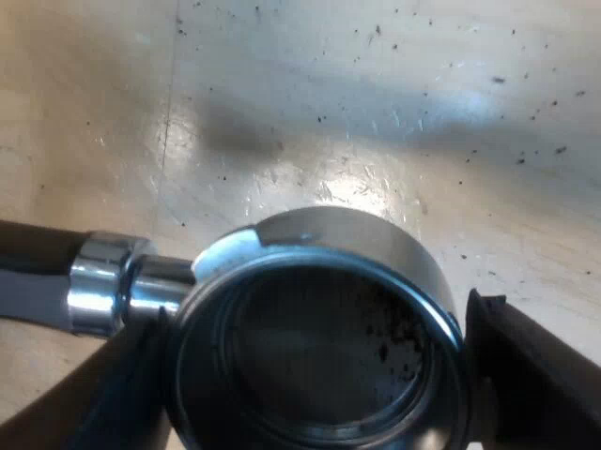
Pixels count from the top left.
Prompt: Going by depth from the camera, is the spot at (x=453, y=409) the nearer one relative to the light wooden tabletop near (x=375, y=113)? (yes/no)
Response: yes

